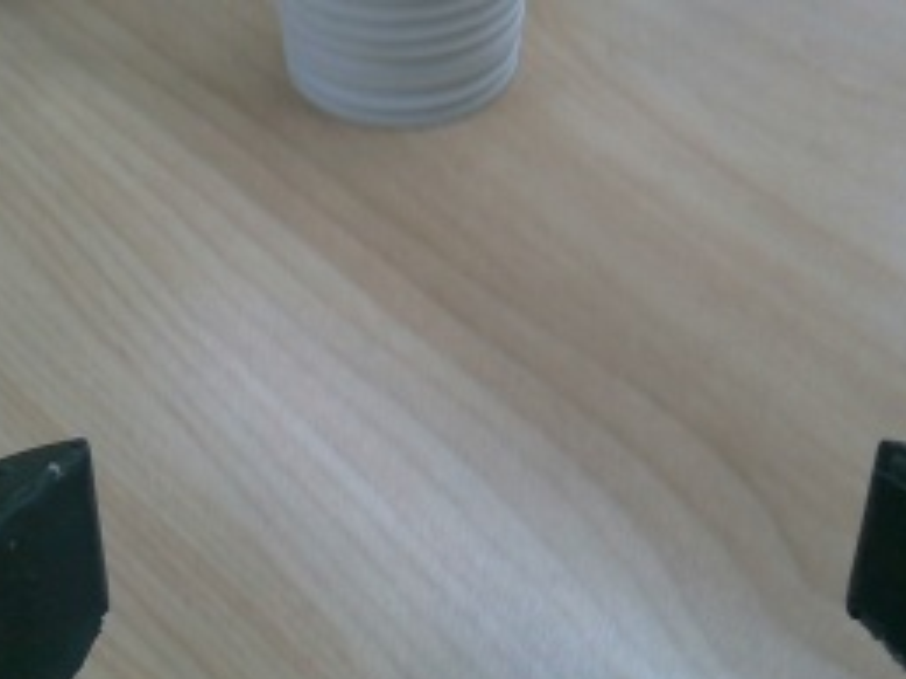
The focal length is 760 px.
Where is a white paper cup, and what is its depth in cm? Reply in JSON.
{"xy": [397, 61], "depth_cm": 20.2}
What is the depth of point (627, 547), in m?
0.153
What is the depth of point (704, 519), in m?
0.156
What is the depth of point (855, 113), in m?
0.222
